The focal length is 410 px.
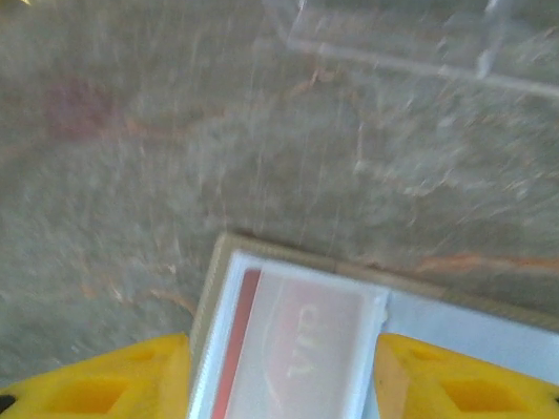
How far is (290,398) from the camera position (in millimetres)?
165

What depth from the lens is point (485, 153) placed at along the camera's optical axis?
15.6cm

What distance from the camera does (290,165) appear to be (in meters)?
0.20

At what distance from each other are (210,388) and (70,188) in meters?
0.17

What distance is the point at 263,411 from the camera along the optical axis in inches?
6.63

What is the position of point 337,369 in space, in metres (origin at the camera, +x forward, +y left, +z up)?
(0.158, -0.022, -0.061)

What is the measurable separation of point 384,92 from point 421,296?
8.9cm

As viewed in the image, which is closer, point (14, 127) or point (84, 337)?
point (84, 337)

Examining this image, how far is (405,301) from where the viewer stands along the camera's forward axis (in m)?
0.16

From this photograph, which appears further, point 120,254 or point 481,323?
point 120,254

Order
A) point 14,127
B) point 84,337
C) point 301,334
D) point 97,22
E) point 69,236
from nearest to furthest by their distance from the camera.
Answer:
point 301,334 → point 84,337 → point 69,236 → point 97,22 → point 14,127

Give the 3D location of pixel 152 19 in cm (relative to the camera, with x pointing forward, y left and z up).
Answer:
(26.7, 8.4, 12.6)

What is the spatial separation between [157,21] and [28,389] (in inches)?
9.96

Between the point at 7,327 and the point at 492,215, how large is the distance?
0.29m

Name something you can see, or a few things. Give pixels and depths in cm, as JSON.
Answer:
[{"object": "card", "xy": [293, 372], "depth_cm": 16.6}]

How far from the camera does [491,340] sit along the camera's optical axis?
0.457ft

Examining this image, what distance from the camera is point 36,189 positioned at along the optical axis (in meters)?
0.28

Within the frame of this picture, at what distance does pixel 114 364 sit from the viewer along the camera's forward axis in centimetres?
7.5
